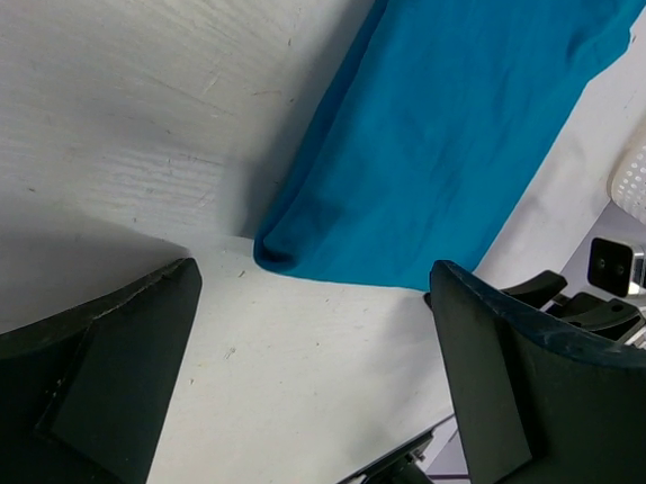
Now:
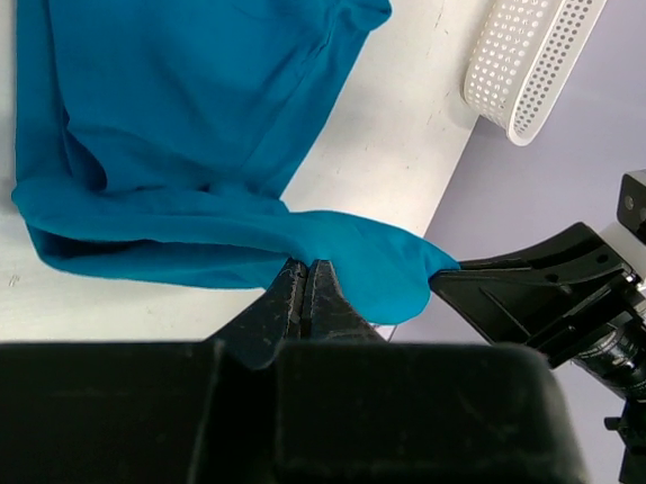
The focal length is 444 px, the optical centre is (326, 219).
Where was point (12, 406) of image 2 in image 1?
on the gripper
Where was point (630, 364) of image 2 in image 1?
out of view
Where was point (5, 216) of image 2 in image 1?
[255, 278]
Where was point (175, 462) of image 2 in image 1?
on the gripper
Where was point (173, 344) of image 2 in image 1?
on the gripper
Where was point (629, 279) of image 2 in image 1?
moved
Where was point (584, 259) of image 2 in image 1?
moved
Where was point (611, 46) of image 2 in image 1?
out of view
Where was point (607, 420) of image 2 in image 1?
out of view
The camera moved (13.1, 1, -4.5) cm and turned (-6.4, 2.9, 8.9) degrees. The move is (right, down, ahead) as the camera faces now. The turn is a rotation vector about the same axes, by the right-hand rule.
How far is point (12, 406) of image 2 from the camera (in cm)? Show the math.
Match in image 1: it moves with the camera, so can't triangulate
Depth by eye ≈ 3.1 cm
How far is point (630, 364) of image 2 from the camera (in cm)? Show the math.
Match in image 1: out of view, so can't triangulate
Depth by eye ≈ 31.9 cm
